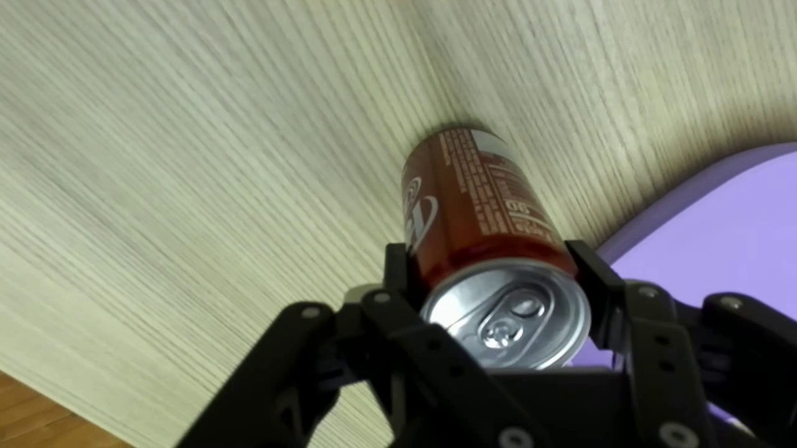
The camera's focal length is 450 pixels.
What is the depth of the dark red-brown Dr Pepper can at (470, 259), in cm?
14.6
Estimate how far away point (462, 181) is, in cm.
16.6
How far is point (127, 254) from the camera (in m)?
0.251
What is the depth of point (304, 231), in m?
0.247
